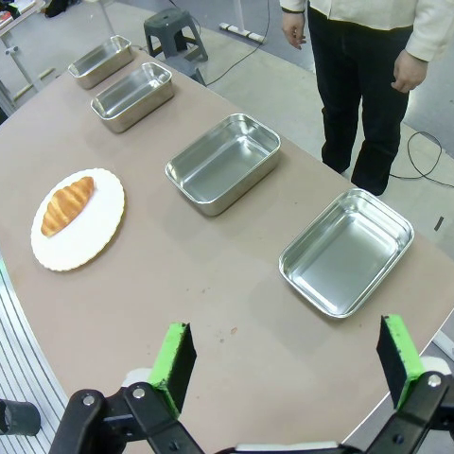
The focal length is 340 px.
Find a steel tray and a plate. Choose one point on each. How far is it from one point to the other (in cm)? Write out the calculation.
Steel tray: pixel (353, 245), depth ≈ 53.0 cm
Plate: pixel (73, 246), depth ≈ 56.7 cm
Offset in the image plane ≈ 50.0 cm
Depth offset = 56.7 − 53.0 = 3.7 cm
Total distance = √(offset in the image plane² + depth offset²) = √(50.0² + 3.7²) = 50.1 cm
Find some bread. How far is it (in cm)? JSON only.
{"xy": [69, 200], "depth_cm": 58.1}
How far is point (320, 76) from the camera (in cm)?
110.5
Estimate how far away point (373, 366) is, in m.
0.44
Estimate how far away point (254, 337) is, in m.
0.48
